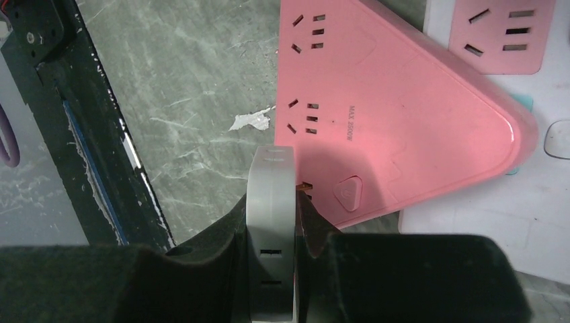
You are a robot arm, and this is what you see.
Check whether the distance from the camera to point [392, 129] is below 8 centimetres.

no

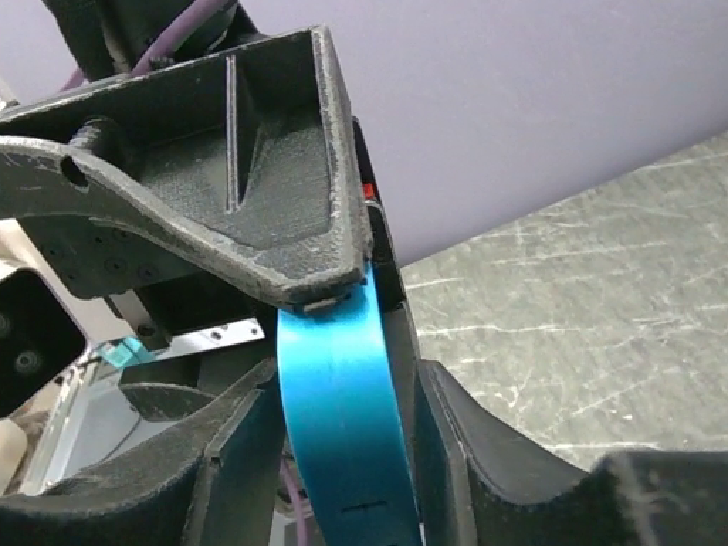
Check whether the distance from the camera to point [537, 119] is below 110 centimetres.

yes

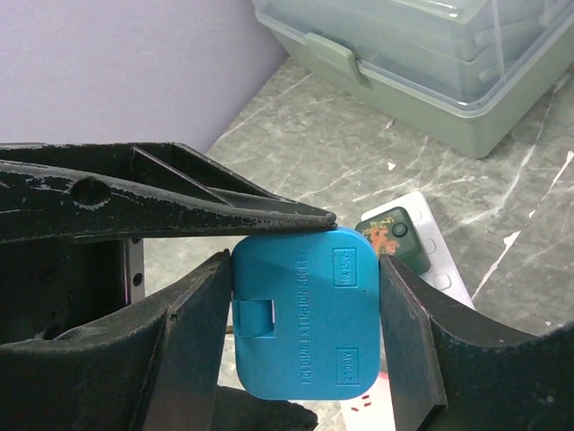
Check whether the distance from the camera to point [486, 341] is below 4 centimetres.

no

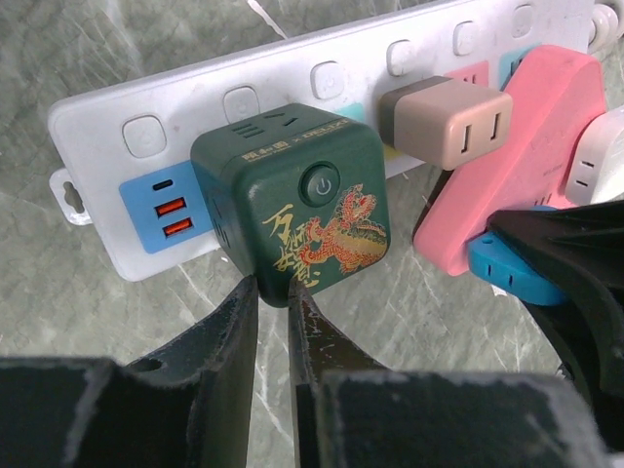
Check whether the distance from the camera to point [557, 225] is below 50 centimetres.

yes

